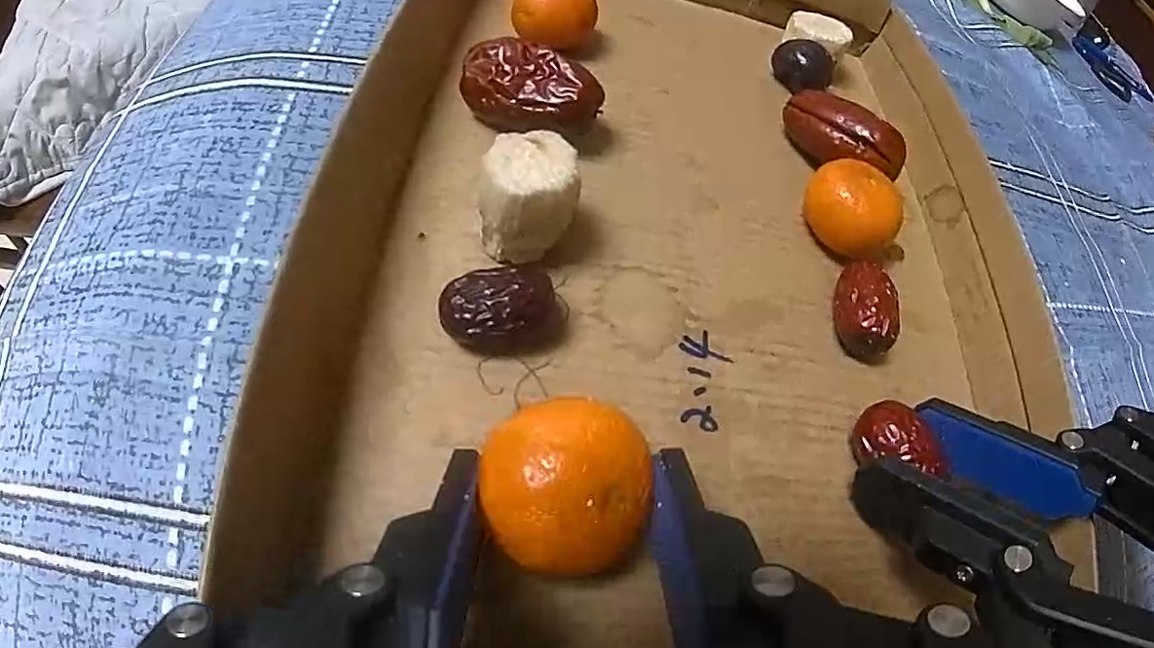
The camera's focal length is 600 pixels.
**Question:** Check whether the width of the orange at (565, 468) is under 0.02 m. Answer in JSON.
**Answer:** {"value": false}

